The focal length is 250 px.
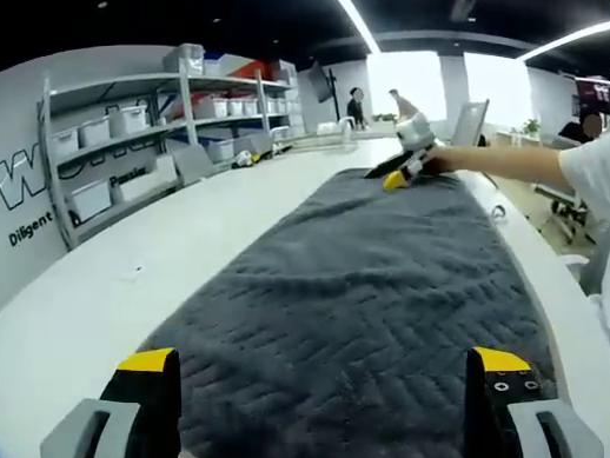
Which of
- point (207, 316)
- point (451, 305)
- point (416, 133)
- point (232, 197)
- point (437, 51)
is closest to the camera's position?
point (451, 305)

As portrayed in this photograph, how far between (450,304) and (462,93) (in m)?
7.012

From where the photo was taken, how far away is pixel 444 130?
508.3 cm

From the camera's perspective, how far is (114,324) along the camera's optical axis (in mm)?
215

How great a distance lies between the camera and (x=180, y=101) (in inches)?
104.44

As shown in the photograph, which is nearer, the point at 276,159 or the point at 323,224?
the point at 323,224

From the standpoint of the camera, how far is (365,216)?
1.205 ft

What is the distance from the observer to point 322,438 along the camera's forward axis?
9.7 cm

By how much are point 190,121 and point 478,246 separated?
2.680m

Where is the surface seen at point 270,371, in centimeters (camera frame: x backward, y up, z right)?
(-14.7, -9.5, -2.5)

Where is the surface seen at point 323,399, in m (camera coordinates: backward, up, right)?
(-0.121, -0.100, 0.009)

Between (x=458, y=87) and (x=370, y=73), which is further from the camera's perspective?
(x=370, y=73)

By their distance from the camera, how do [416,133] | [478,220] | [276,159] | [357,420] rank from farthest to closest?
[276,159]
[416,133]
[478,220]
[357,420]

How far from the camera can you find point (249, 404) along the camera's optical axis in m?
0.123

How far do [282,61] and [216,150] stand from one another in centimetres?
317.3

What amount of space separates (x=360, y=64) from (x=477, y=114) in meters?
6.335

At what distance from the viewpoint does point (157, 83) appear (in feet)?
6.422

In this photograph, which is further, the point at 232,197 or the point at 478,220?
the point at 232,197

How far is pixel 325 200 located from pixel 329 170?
1.174 feet

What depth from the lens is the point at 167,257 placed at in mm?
365

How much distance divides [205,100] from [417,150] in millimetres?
2991

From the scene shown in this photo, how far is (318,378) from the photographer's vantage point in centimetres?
13.7

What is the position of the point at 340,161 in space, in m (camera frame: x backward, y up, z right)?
(-0.928, 0.258, 0.135)
